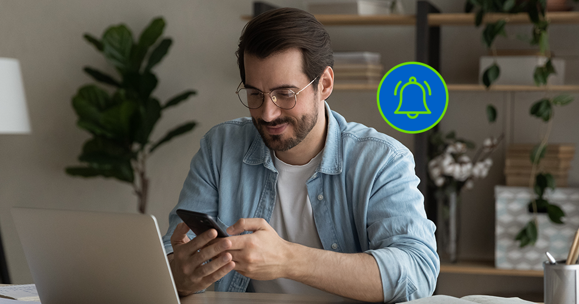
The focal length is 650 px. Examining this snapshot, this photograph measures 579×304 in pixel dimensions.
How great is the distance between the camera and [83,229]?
1.08 meters

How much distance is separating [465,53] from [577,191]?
80 centimetres

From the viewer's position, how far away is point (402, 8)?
300 cm

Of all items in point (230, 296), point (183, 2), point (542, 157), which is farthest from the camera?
point (183, 2)

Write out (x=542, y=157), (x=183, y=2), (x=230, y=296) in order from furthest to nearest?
1. (x=183, y=2)
2. (x=542, y=157)
3. (x=230, y=296)

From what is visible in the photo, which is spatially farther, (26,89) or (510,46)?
(26,89)

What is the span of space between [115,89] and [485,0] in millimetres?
1867

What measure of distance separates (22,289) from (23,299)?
0.35 feet

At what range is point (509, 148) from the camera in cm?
276

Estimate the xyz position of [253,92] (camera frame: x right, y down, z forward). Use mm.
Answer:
(-91, -147, 1614)

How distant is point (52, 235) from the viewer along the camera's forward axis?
3.70ft

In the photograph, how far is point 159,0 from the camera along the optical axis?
334 cm

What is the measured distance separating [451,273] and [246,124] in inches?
65.5

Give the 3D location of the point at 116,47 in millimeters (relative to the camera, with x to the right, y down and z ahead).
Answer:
(-835, -503, 3133)

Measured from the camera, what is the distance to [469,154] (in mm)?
2990

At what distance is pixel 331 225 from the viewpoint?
1.64m

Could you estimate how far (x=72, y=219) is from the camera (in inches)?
42.8

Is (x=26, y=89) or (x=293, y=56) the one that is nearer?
(x=293, y=56)

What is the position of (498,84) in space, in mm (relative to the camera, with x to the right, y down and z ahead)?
(870, -279, 2726)

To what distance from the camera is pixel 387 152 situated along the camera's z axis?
1613mm

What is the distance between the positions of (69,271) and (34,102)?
103 inches

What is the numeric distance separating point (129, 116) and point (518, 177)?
1.75 meters

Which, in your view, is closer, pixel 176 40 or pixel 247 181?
pixel 247 181
